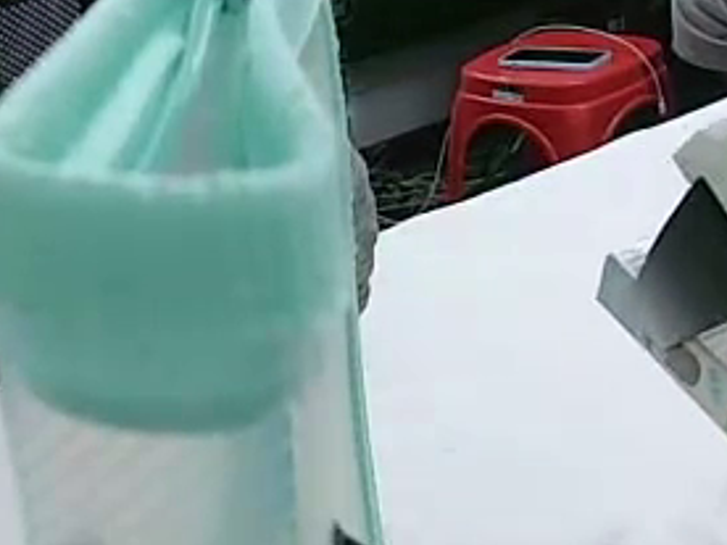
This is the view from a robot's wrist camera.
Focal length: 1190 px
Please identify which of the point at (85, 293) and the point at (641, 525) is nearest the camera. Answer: The point at (85, 293).
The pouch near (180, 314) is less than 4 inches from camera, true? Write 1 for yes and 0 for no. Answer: 1
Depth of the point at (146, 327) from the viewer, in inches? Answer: 3.2 inches.
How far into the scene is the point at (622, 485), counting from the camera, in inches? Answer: 16.2 inches.
